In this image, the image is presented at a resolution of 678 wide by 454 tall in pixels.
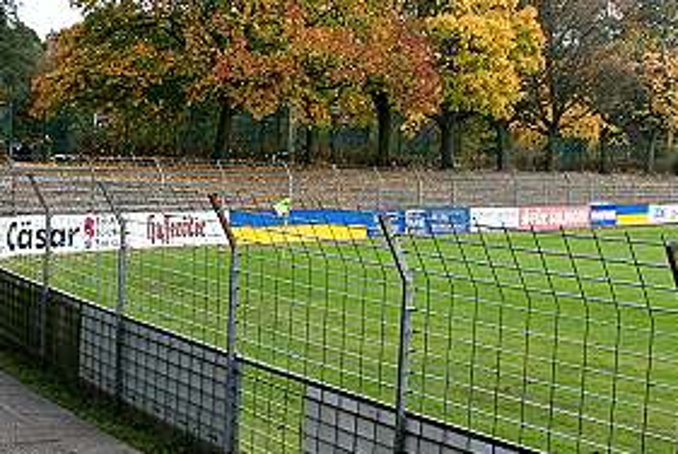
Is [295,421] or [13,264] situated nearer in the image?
[295,421]

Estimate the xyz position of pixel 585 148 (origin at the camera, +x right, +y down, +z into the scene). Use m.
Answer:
(15.46, -4.93, 72.52)

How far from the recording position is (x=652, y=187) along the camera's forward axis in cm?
5290

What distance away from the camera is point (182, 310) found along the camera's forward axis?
13598 millimetres

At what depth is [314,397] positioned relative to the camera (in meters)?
6.99

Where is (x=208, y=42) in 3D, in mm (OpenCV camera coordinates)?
(-4220, -5964, 36606)

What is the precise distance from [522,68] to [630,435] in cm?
4124

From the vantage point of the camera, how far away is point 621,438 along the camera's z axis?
10000 mm

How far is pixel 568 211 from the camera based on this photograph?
43153mm

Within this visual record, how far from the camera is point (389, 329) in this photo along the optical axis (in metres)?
14.7

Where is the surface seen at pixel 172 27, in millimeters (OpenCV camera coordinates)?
(-5545, -6619, 37614)

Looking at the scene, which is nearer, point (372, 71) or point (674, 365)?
point (674, 365)

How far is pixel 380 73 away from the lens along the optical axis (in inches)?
1550

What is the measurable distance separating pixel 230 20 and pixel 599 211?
16.8 metres

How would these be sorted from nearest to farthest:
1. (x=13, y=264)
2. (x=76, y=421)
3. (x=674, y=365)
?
(x=76, y=421) < (x=674, y=365) < (x=13, y=264)

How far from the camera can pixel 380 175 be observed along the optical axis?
127 ft

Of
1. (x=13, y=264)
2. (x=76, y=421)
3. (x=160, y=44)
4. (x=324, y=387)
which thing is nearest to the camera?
(x=324, y=387)

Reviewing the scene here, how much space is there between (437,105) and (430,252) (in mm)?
21960

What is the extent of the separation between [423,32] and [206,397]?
1503 inches

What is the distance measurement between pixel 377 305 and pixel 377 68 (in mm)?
23767

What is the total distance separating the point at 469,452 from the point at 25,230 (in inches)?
620

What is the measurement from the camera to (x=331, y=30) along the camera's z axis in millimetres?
38141

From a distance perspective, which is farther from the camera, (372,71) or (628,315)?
(372,71)
